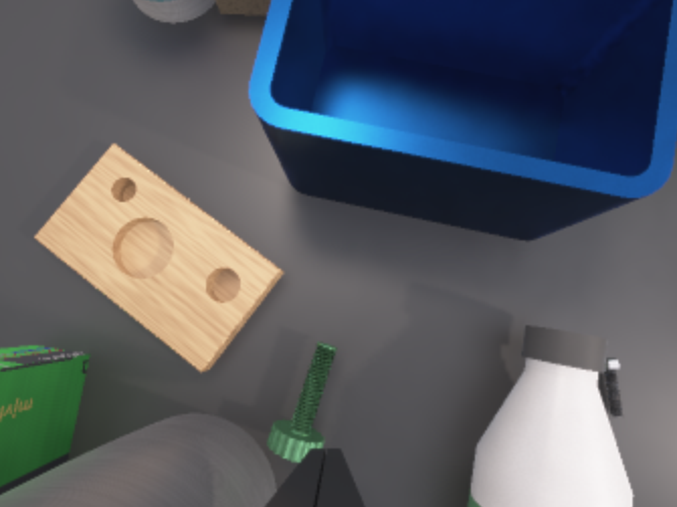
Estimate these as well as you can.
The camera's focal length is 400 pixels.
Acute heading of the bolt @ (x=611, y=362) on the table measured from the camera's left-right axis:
85 deg
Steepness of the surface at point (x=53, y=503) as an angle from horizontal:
90 deg
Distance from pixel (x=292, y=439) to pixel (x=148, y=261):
109 millimetres
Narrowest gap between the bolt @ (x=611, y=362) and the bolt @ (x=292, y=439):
122 millimetres
